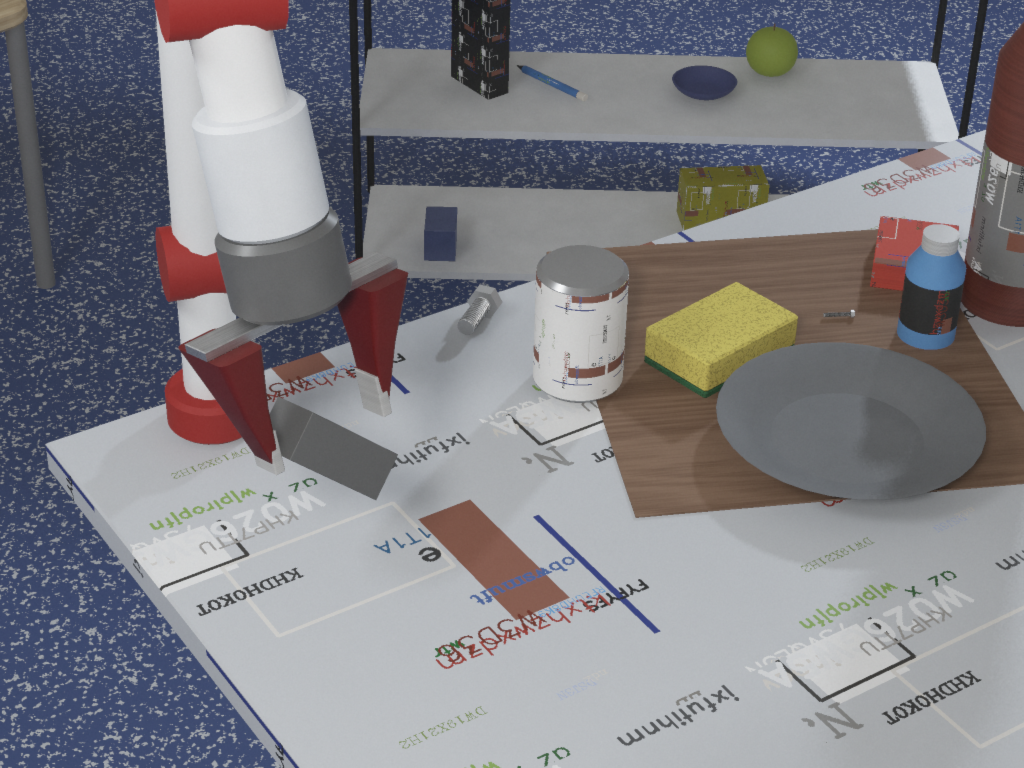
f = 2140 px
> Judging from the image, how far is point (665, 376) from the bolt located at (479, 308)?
0.6 feet
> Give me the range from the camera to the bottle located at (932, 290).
5.9 feet
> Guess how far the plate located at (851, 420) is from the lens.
5.7 feet
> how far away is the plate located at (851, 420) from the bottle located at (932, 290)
0.5 feet
